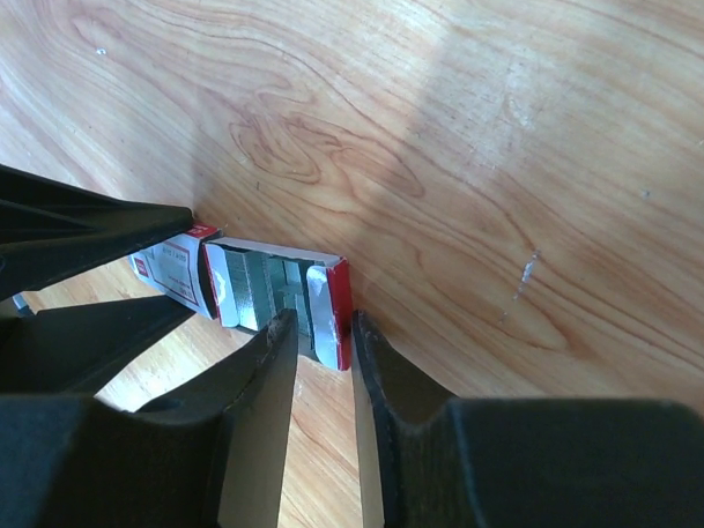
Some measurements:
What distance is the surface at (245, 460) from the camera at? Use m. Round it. roughly 0.08 m
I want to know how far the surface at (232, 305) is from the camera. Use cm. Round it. roughly 18 cm
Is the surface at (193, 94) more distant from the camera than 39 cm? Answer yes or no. no
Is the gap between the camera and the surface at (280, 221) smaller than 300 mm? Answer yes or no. yes
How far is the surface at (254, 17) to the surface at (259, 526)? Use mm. roughly 139 mm
